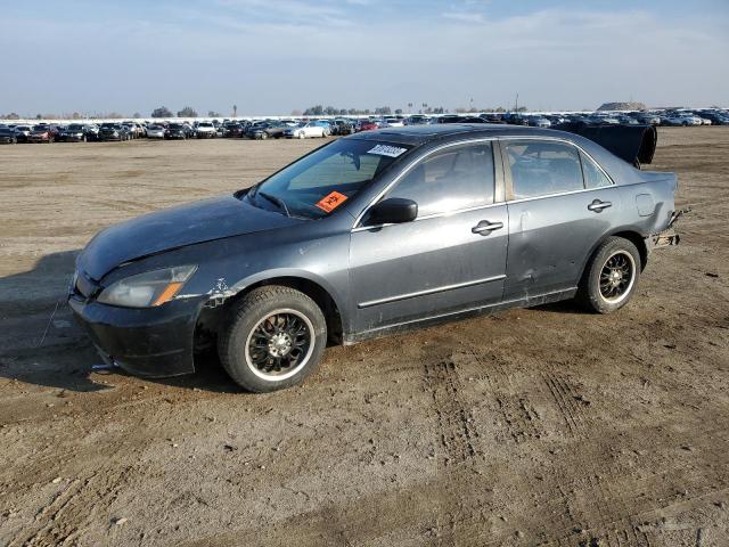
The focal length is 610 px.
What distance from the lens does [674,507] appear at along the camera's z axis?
284cm

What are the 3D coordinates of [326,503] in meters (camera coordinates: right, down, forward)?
(-0.18, 1.08, 2.87)

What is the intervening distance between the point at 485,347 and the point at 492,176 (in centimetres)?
131

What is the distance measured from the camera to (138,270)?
3.66 m

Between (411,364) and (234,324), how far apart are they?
1.39 m

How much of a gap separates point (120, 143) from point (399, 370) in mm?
42478

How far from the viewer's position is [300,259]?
3826mm

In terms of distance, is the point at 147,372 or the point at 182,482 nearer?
the point at 182,482

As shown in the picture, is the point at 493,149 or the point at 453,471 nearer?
the point at 453,471

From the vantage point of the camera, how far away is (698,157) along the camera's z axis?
2280cm

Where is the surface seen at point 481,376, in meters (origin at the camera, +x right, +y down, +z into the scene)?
(0.81, 0.71, 4.21)

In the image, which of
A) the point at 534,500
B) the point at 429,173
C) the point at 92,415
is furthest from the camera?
the point at 429,173

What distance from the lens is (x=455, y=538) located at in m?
2.63

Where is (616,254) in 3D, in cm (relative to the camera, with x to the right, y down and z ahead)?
(219, -16, 527)

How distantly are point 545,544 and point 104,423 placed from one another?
2497 millimetres

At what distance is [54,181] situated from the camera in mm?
15703

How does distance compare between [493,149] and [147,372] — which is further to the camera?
[493,149]

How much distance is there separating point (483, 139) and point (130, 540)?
141 inches

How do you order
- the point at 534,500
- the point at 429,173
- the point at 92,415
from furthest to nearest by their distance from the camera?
1. the point at 429,173
2. the point at 92,415
3. the point at 534,500

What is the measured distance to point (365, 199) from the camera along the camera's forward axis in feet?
13.6

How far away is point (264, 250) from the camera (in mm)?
3789

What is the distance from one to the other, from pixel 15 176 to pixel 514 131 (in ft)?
54.4

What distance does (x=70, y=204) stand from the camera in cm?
1155
